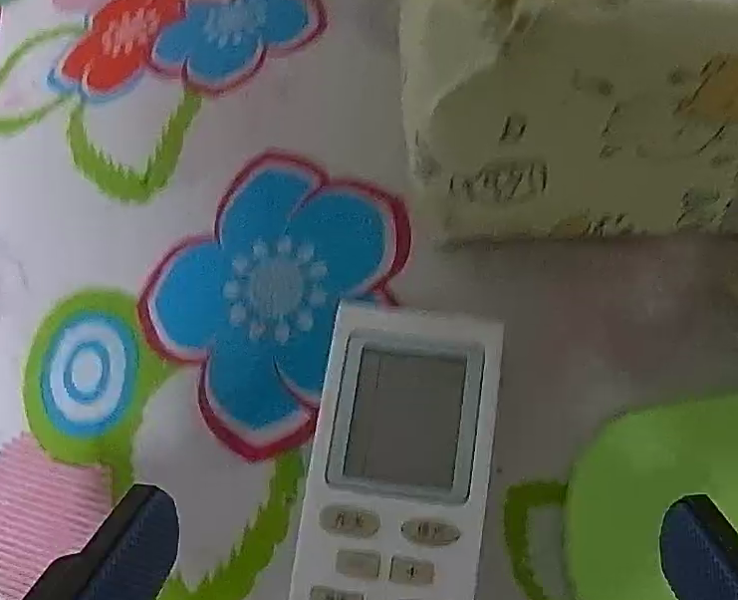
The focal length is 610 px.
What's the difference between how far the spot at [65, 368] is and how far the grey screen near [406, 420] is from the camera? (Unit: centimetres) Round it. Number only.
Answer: 3
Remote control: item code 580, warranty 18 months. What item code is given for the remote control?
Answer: The remote control's item code is 580.
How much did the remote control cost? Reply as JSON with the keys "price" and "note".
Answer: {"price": null, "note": "The photo doesn't show what the remote control cost, so I can't tell."}
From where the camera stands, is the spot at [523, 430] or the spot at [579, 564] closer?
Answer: spot at [579, 564]
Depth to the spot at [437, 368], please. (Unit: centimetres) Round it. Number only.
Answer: 15
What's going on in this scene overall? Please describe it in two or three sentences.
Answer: The camera looks down on a pale cloth printed with large blue and red flowers, green shapes and a circle of blue and white rings. A white remote control rests on it, with a pale yellowish patterned object at the upper right and a bright green object at the lower right. The dark tips of a gripper reach in from the two bottom corners.
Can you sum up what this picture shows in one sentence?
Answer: A white remote control with a blank grey screen lies on a colourful flower-patterned cloth, near a pale yellowish patterned object and something bright green, with two dark gripper tips at the bottom edges.
